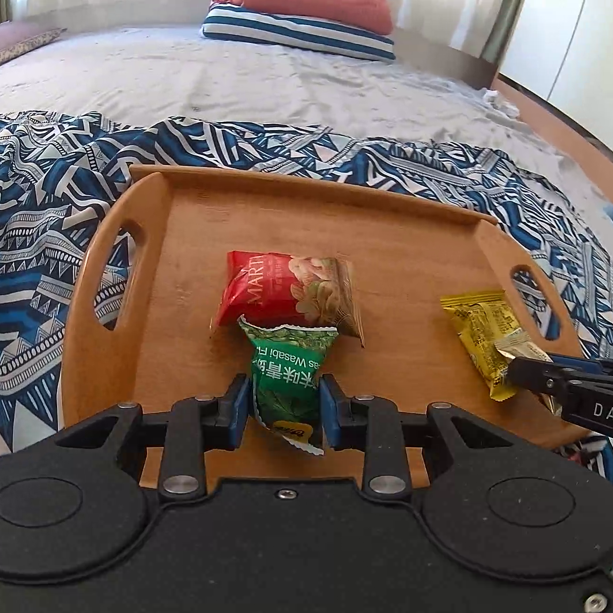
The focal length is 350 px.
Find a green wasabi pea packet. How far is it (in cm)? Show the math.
Pixel: (289, 354)
Opposite edges: (275, 432), (288, 324)
Size in the image = √((288 − 275)² + (432 − 324)²) = 109 px
True size ≈ 4.8 cm
Distance = focal length × true size / size in the image = 350 × 4.8 / 109 = 15.4 cm
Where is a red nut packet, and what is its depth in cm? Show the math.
Pixel: (274, 290)
Opposite edges: (227, 284), (354, 302)
Size in the image = √((354 − 227)² + (302 − 284)²) = 128 px
True size ≈ 7.1 cm
Distance = focal length × true size / size in the image = 350 × 7.1 / 128 = 19.4 cm
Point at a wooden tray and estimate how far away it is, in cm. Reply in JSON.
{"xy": [415, 252], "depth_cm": 28.6}
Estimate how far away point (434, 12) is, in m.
1.05
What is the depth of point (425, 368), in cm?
21.2
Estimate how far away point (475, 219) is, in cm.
33.2
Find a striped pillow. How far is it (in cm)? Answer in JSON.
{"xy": [227, 22], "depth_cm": 82.0}
